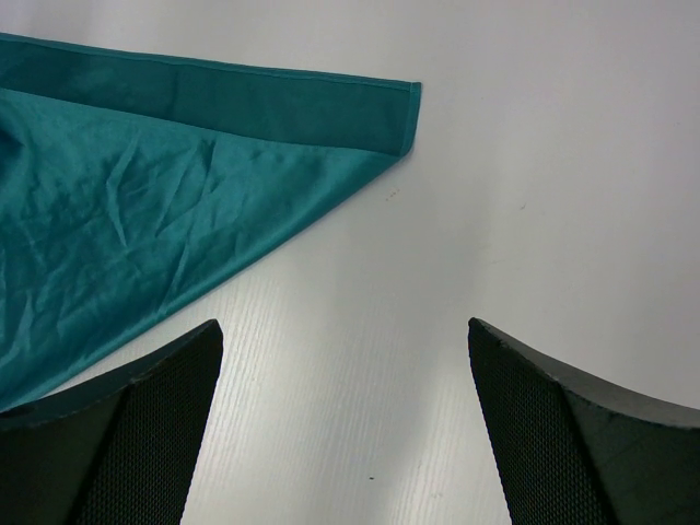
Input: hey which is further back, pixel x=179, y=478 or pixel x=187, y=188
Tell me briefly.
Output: It would be pixel x=187, y=188.
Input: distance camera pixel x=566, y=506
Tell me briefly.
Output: Somewhere near 82 mm.
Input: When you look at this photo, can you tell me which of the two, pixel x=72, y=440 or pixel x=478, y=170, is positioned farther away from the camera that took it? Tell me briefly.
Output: Pixel x=478, y=170, by depth.
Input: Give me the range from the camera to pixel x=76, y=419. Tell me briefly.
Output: Approximately 69 mm.
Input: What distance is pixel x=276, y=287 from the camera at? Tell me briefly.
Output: About 365 mm from the camera.
